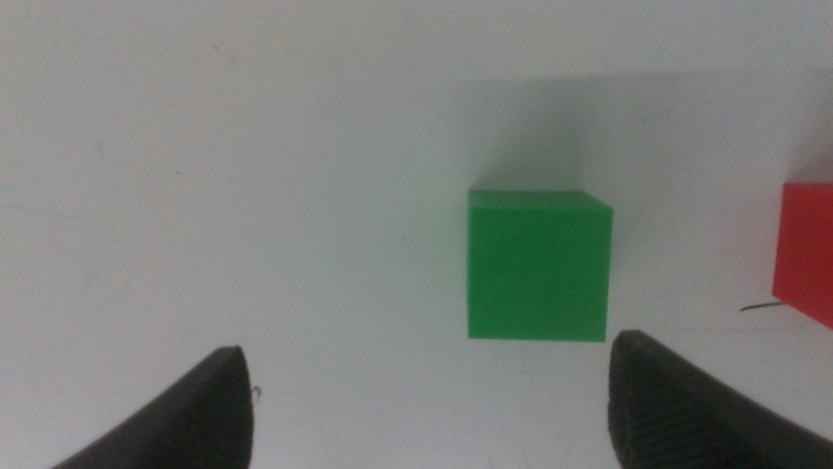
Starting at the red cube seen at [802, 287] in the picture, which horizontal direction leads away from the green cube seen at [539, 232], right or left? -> Right
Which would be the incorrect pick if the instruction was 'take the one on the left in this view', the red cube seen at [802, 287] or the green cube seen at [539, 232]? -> The red cube
